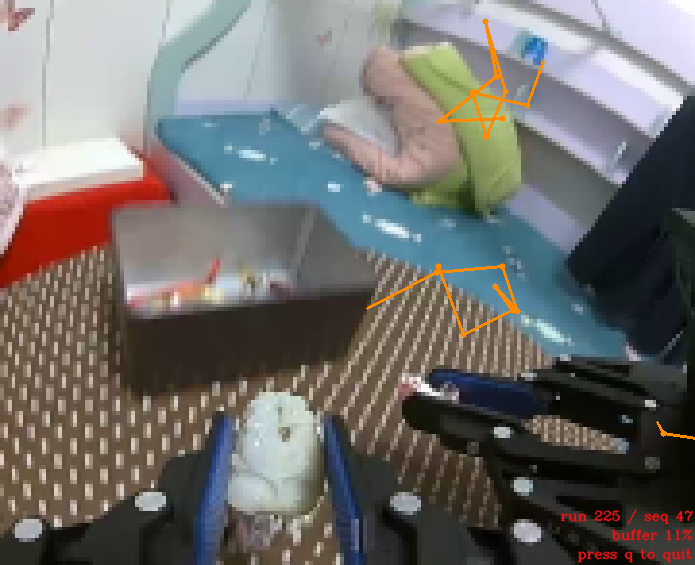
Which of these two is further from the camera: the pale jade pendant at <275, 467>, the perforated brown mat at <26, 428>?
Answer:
the perforated brown mat
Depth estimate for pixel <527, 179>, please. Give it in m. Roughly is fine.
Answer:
1.6m
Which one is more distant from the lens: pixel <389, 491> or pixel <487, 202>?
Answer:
pixel <487, 202>
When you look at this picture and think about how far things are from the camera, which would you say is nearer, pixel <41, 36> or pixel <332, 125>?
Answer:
pixel <41, 36>
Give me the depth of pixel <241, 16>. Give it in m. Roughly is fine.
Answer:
1.2m
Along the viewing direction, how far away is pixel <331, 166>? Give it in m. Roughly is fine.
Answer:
1.4m
